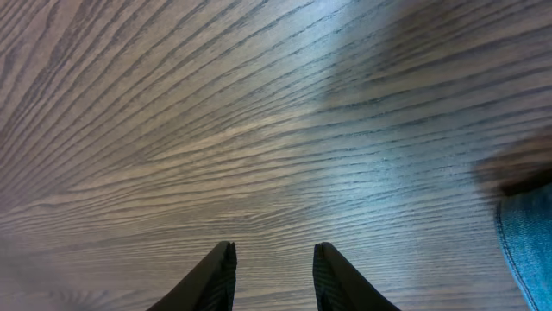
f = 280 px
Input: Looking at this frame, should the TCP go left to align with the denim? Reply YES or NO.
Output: NO.
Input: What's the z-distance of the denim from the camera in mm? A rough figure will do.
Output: 132 mm or so.
